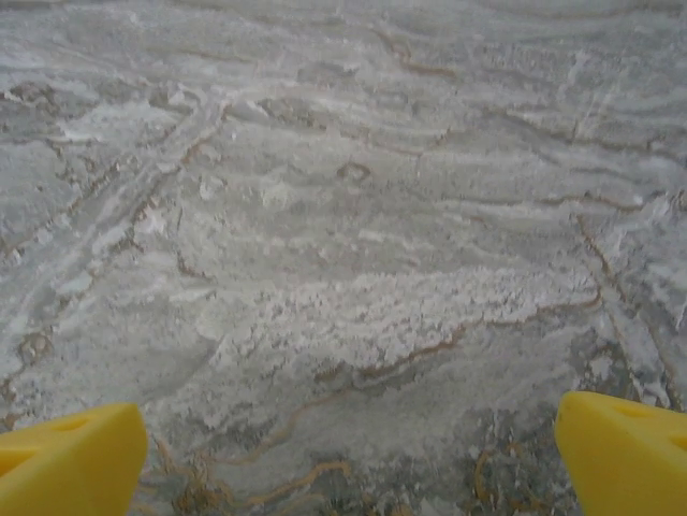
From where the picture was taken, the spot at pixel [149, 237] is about 6.5 in away.
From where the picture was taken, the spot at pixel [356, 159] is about 7.6 in away.
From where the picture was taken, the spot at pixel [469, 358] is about 5.5 in away.
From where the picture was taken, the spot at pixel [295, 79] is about 8.9 in away.
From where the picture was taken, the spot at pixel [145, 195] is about 7.0 in away.
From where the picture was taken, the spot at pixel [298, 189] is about 7.1 in away.
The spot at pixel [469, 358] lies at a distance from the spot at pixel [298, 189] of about 3.8 in.
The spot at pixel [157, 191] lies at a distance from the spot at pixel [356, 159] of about 3.5 in.
